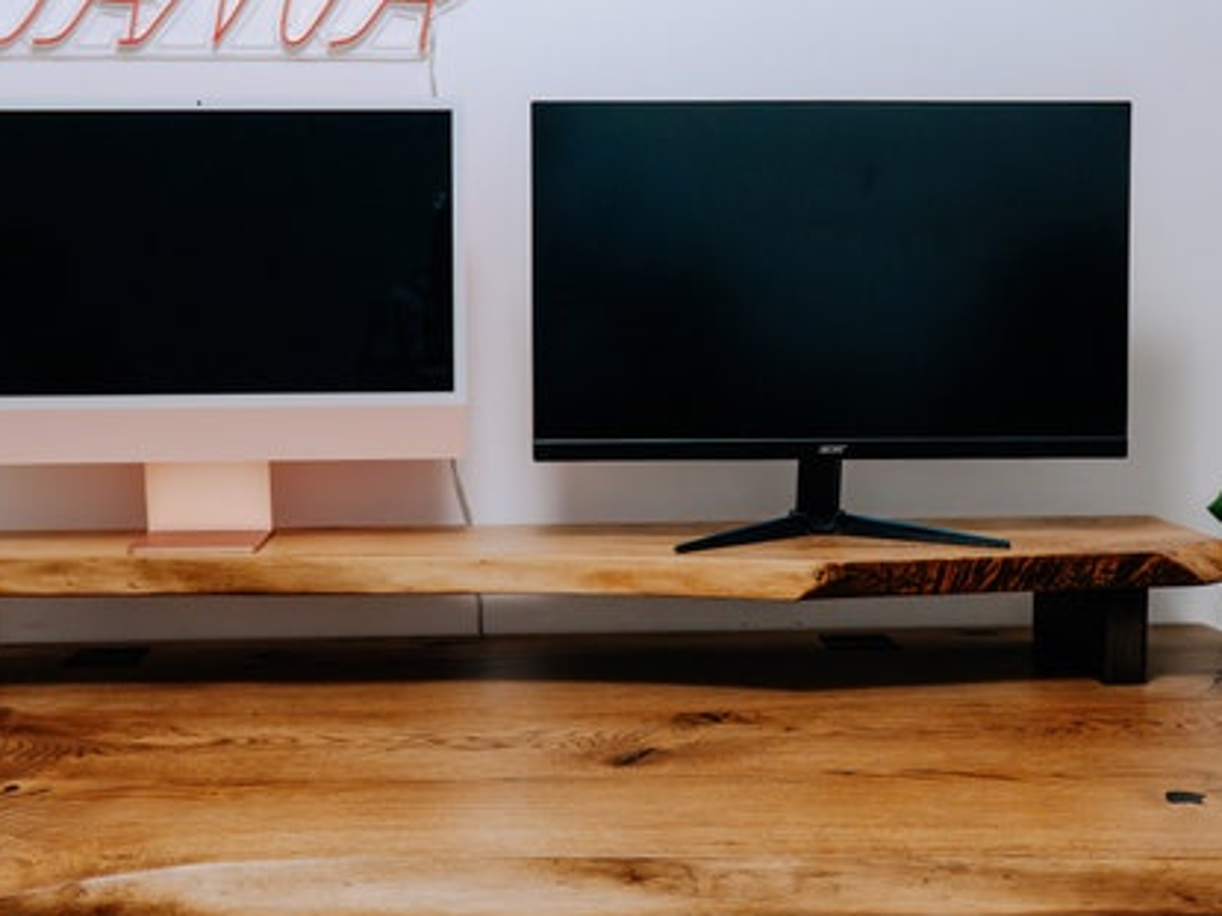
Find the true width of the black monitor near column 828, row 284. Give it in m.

0.614 m

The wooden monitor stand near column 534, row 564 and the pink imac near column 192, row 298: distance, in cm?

44.8 cm

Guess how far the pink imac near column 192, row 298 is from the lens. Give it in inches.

62.0 in

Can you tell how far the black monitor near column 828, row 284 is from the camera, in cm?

159.0 cm

